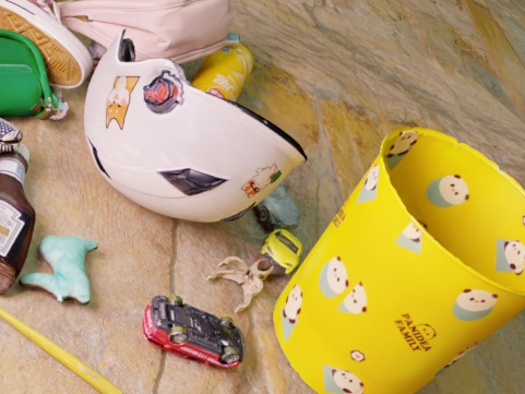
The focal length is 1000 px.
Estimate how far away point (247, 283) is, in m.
1.134
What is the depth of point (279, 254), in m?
1.192
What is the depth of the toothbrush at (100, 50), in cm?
138.8
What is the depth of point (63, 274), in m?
1.004
